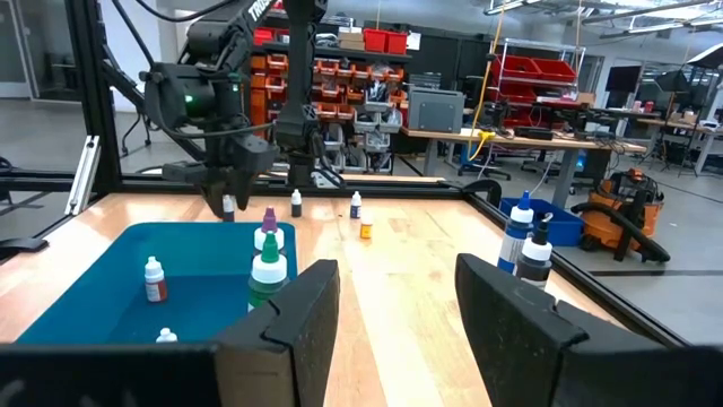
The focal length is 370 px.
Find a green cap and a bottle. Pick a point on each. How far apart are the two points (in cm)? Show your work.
Green cap: at (269, 253), depth ≈ 29.6 cm
Bottle: at (156, 289), depth ≈ 38.3 cm
Difference in the image plane ≈ 15.1 cm
Depth difference = 38.3 - 29.6 = 8.7 cm
Distance = sqrt(difference in the image plane^2 + depth difference^2) = sqrt(15.1^2 + 8.7^2) = 17.4 cm
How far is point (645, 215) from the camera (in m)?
2.45
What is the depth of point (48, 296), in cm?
38.5
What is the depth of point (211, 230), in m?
0.43
